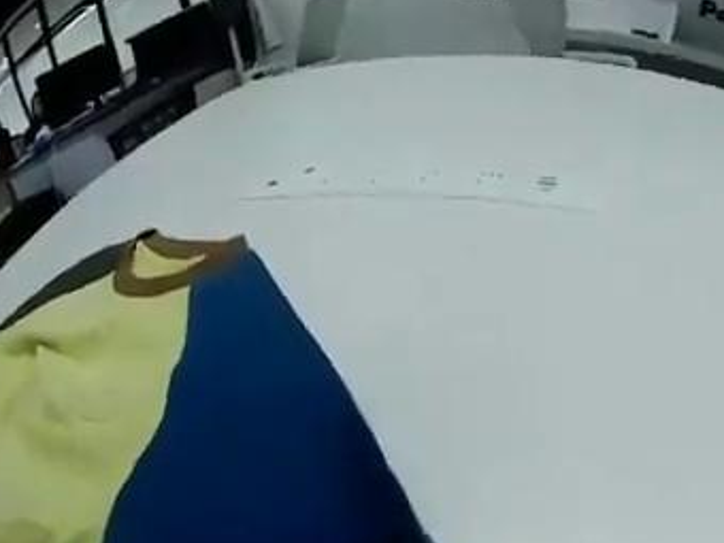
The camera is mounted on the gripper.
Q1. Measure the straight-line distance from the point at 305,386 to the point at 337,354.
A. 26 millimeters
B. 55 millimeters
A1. A. 26 millimeters

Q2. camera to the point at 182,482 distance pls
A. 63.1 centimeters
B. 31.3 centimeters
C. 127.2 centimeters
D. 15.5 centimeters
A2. D. 15.5 centimeters

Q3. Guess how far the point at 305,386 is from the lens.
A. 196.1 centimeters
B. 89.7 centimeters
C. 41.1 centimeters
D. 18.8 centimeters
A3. D. 18.8 centimeters

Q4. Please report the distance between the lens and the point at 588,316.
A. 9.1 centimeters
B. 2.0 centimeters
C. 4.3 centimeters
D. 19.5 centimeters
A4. D. 19.5 centimeters

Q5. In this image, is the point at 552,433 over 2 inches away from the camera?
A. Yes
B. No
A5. A. Yes

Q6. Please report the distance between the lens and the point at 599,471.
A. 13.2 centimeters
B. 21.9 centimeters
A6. A. 13.2 centimeters

